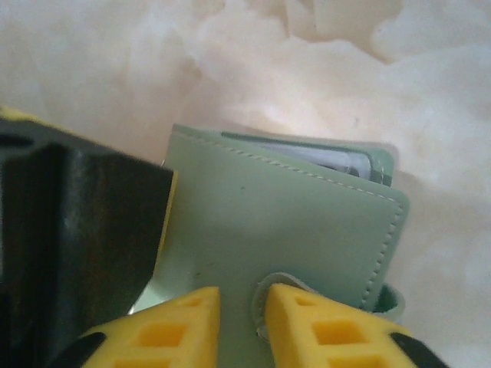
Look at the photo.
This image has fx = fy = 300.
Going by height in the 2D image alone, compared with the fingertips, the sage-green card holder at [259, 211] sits higher.
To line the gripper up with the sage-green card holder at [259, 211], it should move 0 centimetres right and 3 centimetres up.
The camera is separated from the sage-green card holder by 9 centimetres.
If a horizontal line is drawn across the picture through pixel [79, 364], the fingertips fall above it.
